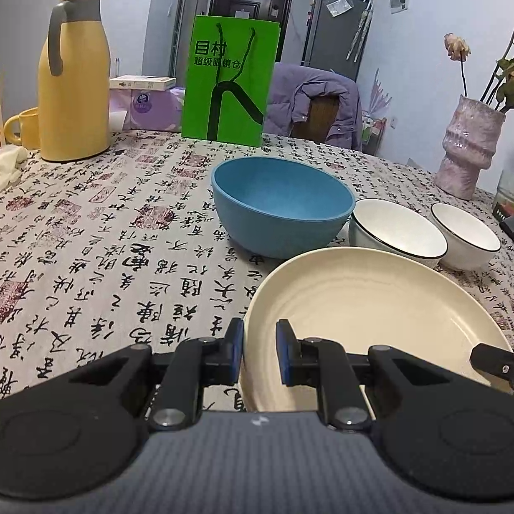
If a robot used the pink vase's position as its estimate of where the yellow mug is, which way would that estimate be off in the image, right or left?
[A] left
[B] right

[B] right

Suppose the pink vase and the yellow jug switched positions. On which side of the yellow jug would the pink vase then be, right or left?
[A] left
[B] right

[A] left

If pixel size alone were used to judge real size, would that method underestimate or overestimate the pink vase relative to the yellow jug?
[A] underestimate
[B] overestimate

[A] underestimate

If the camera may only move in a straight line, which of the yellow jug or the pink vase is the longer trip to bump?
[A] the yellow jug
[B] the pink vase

[B] the pink vase

